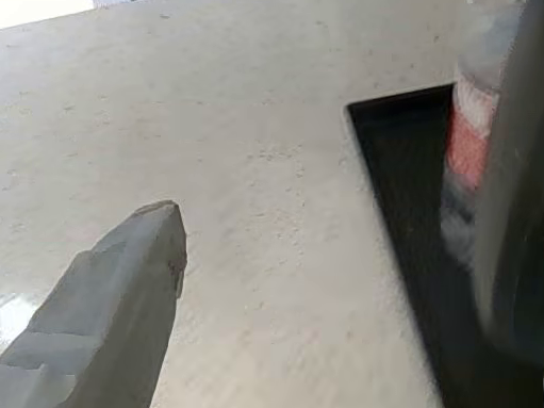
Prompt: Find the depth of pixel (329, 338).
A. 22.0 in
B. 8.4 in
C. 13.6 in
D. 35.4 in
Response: C

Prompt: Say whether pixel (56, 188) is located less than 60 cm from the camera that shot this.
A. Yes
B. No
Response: A

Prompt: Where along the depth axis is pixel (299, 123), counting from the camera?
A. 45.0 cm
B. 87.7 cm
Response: A

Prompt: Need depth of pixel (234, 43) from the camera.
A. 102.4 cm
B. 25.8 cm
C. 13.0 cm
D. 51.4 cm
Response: D

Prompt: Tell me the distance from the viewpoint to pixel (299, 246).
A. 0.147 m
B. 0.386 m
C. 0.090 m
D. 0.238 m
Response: B

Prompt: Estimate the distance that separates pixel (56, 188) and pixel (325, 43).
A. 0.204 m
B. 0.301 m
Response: A

